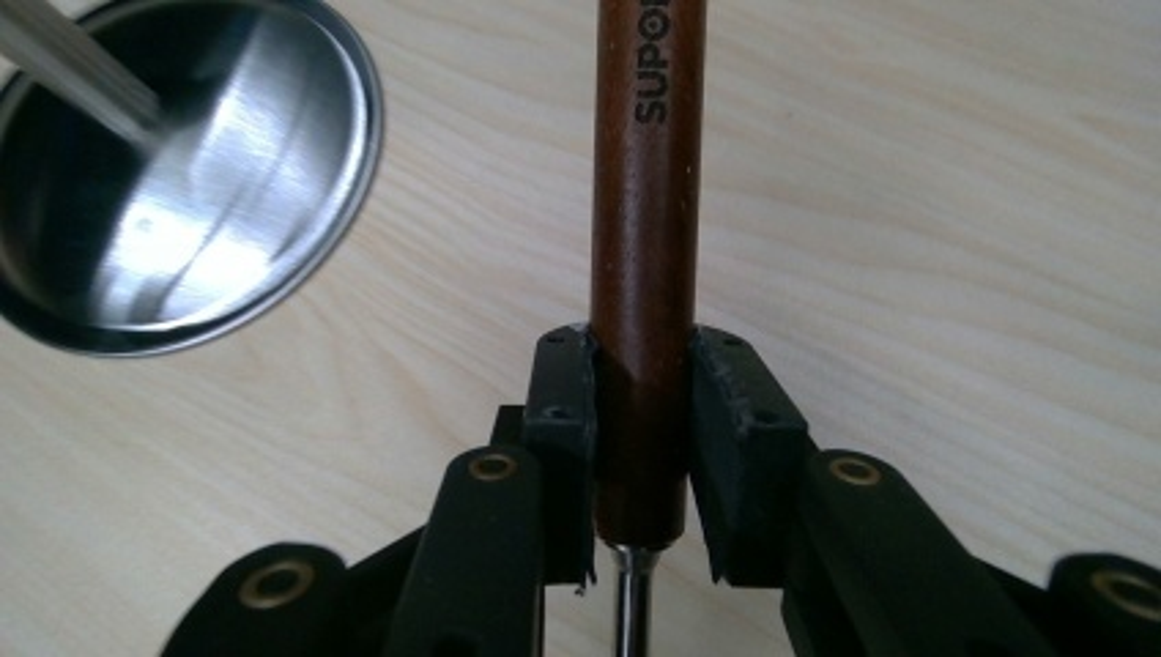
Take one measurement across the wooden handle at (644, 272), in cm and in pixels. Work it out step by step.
Physical size ≈ 1.5 cm
Endpoints: (592, 270), (693, 274)
Apparent size = √((693 - 592)² + (274 - 270)²) = 101 px
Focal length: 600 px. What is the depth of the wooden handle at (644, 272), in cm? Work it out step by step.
Depth = focal length × physical size / apparent size = 600 × 1.5 / 101 = 8.9 cm
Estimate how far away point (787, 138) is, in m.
0.19
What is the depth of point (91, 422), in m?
0.18
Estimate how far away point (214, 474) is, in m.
0.17
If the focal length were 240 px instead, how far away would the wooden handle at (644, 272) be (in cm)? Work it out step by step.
Depth = focal length × physical size / apparent size = 240 × 1.5 / 101 = 3.6 cm
